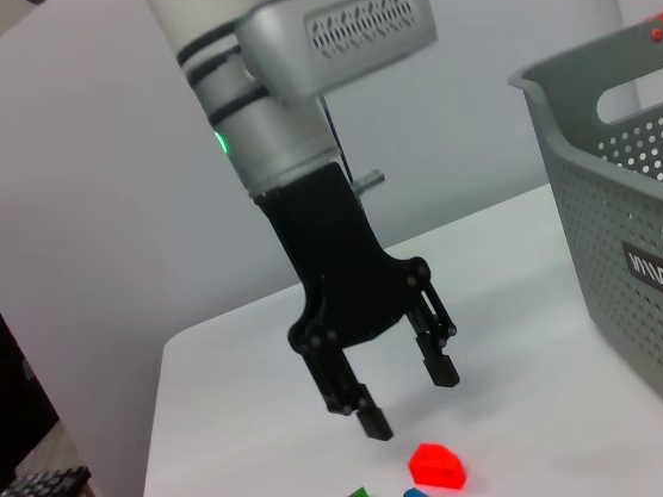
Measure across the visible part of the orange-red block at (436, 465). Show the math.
Real size ~ 3.4 cm
Edges: (409, 461), (464, 470)
Size in the image = sqrt((464 - 409)**2 + (470 - 461)**2) = 56 px
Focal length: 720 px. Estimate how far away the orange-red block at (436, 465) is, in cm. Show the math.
Depth = focal length * real size / size in the image = 720 * 3.4 / 56 = 43.7 cm
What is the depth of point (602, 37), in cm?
52.7
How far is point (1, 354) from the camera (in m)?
0.88
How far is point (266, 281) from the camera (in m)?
0.85
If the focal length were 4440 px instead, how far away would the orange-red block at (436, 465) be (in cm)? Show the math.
Depth = focal length * real size / size in the image = 4440 * 3.4 / 56 = 269.6 cm
